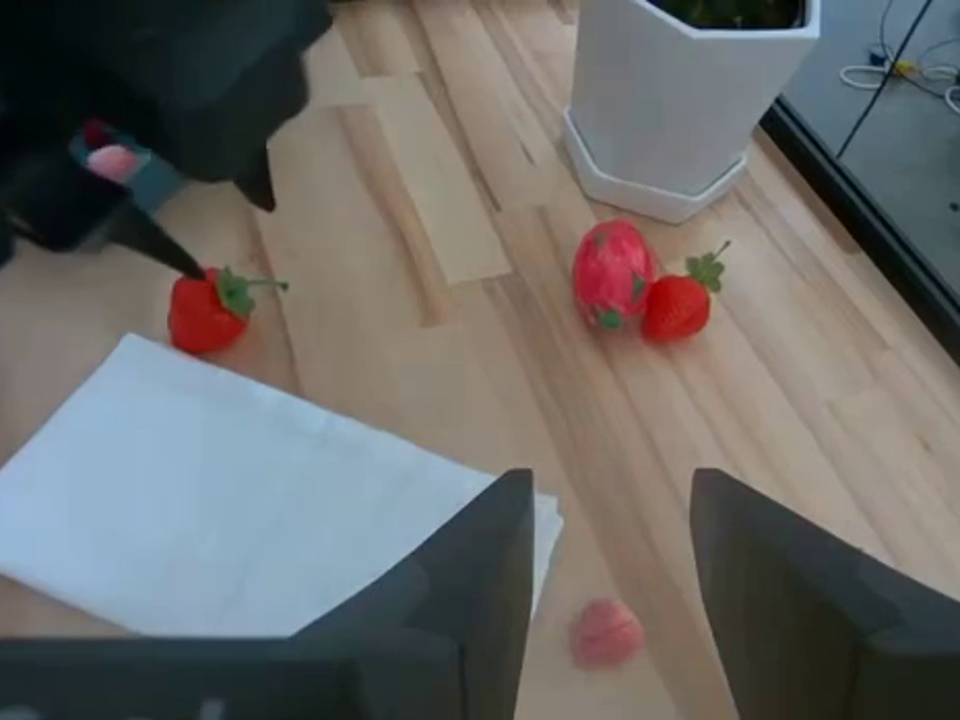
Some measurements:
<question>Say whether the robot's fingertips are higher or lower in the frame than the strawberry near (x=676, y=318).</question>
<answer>lower</answer>
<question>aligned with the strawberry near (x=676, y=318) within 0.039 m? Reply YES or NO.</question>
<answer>NO</answer>
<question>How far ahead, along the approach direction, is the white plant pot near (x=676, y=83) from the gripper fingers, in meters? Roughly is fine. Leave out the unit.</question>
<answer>0.30</answer>
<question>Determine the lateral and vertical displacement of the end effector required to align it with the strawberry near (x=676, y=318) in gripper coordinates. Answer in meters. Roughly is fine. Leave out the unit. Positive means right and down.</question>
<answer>(0.05, 0.05)</answer>
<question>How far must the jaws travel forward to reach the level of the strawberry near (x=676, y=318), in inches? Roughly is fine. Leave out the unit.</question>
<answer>11</answer>
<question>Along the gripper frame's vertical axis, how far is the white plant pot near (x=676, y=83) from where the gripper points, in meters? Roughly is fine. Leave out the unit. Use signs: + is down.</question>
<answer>-0.08</answer>
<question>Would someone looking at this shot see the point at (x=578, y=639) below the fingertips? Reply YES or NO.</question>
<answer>YES</answer>
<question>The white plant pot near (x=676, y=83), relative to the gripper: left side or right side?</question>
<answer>right</answer>
